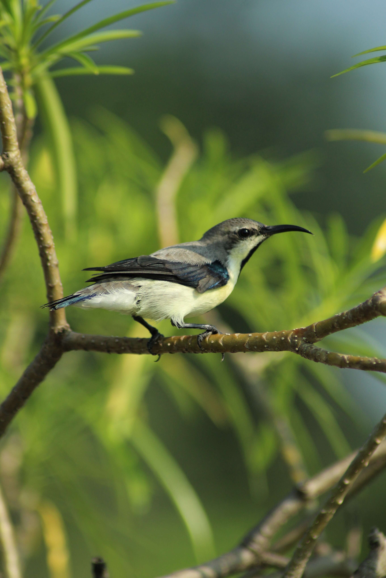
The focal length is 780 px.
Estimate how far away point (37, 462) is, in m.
0.368
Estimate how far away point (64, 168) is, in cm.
28.6
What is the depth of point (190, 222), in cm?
38.9
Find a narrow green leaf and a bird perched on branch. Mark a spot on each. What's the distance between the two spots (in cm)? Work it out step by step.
Narrow green leaf: at (61, 151), depth ≈ 28.2 cm
Bird perched on branch: at (177, 276), depth ≈ 28.7 cm
Gap in the image plane ≈ 6.2 cm
Depth gap = 28.7 - 28.2 = 0.5 cm
Total distance = sqrt(gap in the image plane^2 + depth gap^2) = sqrt(6.2^2 + 0.5^2) = 6.2 cm
